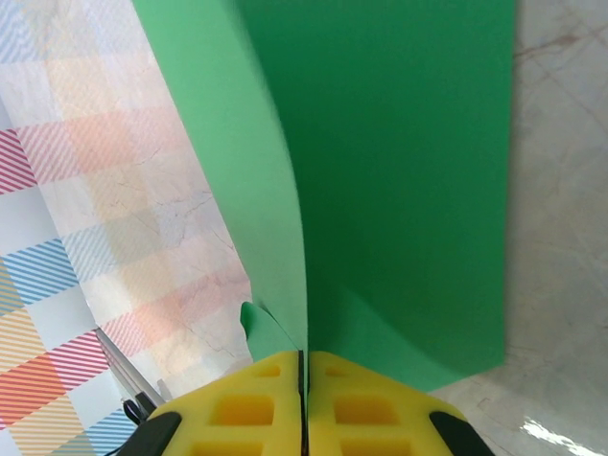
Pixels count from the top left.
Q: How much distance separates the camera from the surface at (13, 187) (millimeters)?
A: I'd say 552 millimeters.
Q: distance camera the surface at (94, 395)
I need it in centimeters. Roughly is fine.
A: Roughly 67 centimeters.
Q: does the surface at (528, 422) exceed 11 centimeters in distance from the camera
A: no
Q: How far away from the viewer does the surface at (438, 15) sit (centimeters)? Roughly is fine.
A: Roughly 6 centimeters from the viewpoint.
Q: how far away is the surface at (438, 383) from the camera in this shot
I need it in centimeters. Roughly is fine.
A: It's roughly 10 centimeters from the lens.
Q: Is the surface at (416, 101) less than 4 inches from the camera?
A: yes
